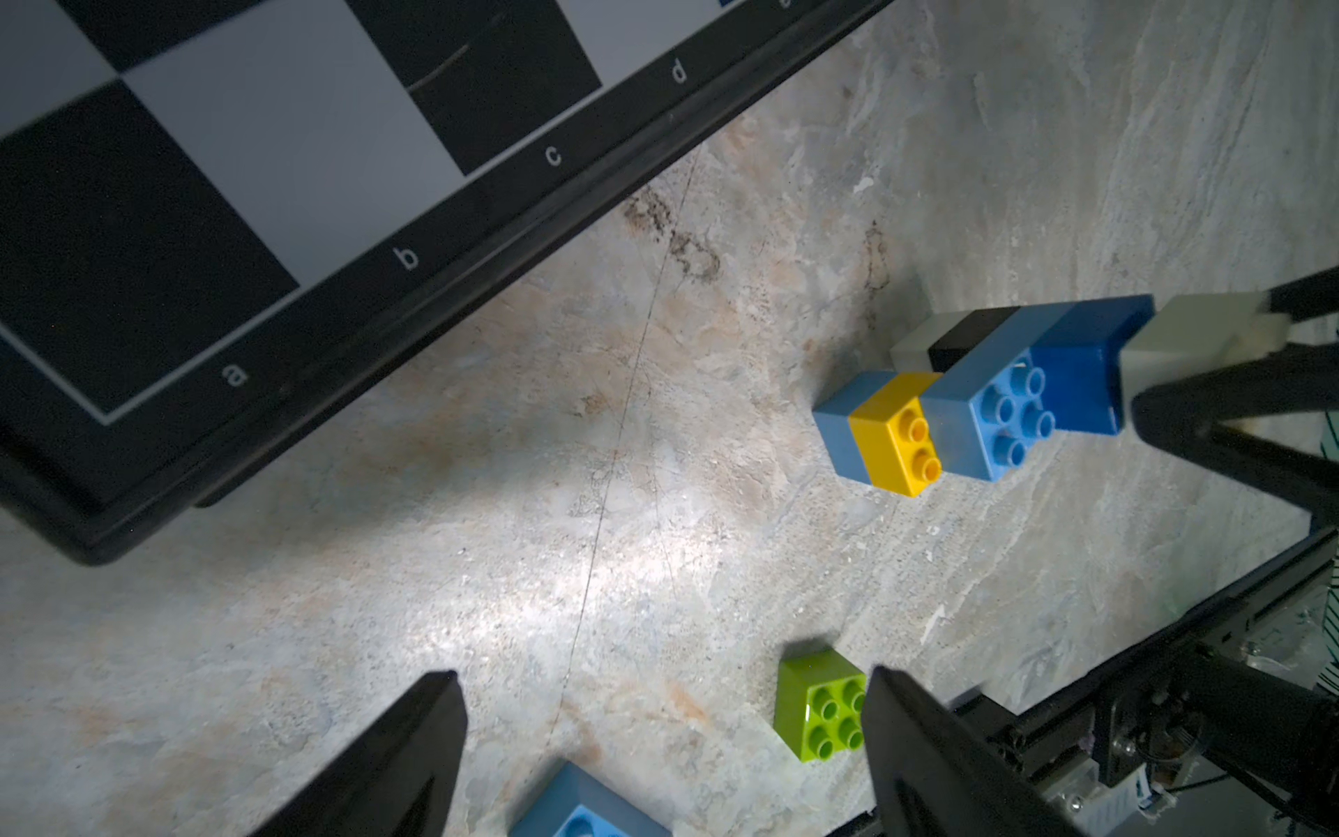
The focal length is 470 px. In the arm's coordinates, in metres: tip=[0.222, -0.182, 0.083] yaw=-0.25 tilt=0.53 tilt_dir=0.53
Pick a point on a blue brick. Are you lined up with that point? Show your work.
Blue brick: at (1076, 350)
Going straight down, the gripper lands at: (578, 556)
Offset right in the picture ≈ 0.149 m
Offset up in the picture ≈ 0.067 m
Picture right, in the arm's axes = (cos(yaw), sin(yaw)) = (cos(-0.25), sin(-0.25)) = (0.969, -0.247)
Picture up, in the arm's axes = (-sin(yaw), cos(yaw)) = (0.247, 0.969)
Move = offset right · picture right + offset up · picture up = 0.149 · (0.969, -0.247) + 0.067 · (0.247, 0.969) = (0.161, 0.028) m
Target = tip + move = (0.222, -0.182) + (0.161, 0.028) = (0.383, -0.154) m
Length of the move = √(0.161² + 0.028²) = 0.163 m
Lined up (within 0.02 m)? 0.163 ≥ 0.02, so no
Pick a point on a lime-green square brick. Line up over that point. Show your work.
Lime-green square brick: at (820, 684)
Going straight down, the gripper lands at: (578, 556)
Offset right in the picture ≈ 0.096 m
Offset up in the picture ≈ -0.059 m
Picture right, in the arm's axes = (cos(yaw), sin(yaw)) = (cos(-0.25), sin(-0.25)) = (0.969, -0.247)
Picture up, in the arm's axes = (-sin(yaw), cos(yaw)) = (0.247, 0.969)
Move = offset right · picture right + offset up · picture up = 0.096 · (0.969, -0.247) + (-0.059) · (0.247, 0.969) = (0.078, -0.081) m
Target = tip + move = (0.222, -0.182) + (0.078, -0.081) = (0.300, -0.263) m
Length of the move = √(0.078² + (-0.081)²) = 0.112 m
Lined up to begin with (within 0.02 m)? 0.112 ≥ 0.02, so no
